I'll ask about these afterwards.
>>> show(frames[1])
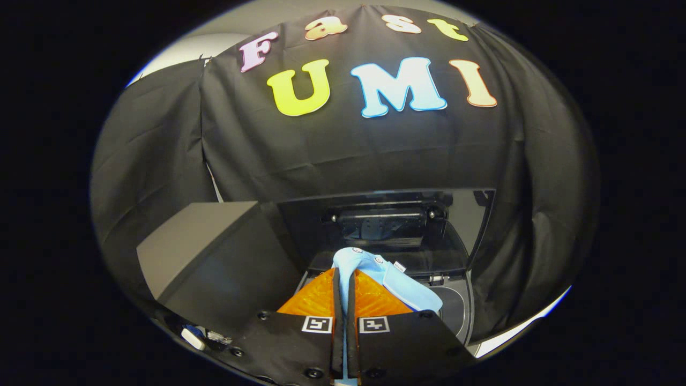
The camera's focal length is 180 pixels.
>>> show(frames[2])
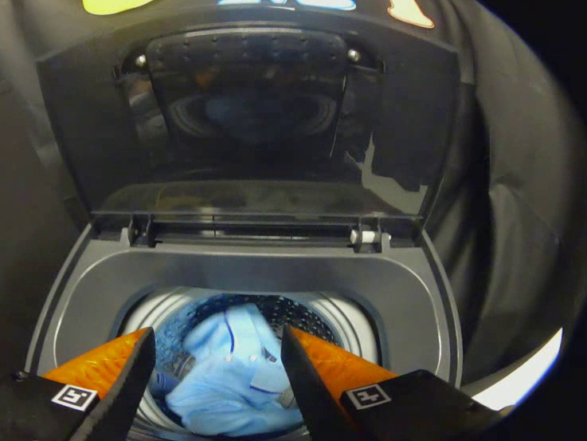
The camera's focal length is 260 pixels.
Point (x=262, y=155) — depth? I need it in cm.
~22.3 cm
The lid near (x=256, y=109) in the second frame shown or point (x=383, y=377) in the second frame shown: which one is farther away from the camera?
The lid near (x=256, y=109) in the second frame shown
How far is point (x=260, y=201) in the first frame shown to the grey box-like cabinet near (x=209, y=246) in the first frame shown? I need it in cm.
~73.6 cm
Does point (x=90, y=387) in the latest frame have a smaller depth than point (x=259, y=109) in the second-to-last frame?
Yes
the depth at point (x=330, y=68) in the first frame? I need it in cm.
~55.1 cm
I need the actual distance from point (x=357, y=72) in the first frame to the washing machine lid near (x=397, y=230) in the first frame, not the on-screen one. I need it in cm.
~71.6 cm
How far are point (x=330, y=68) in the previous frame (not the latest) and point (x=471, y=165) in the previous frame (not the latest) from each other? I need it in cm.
~77.9 cm
